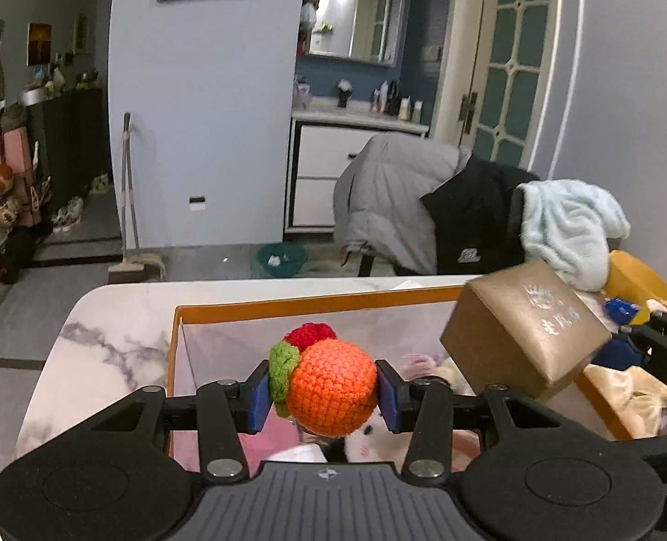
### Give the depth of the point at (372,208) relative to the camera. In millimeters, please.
Maybe 861 mm.

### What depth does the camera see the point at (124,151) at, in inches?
51.5 in, roughly.

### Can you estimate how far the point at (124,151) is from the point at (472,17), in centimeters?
Estimated: 189.4 cm.

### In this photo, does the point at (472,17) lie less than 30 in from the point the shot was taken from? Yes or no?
no

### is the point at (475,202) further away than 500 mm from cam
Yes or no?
yes

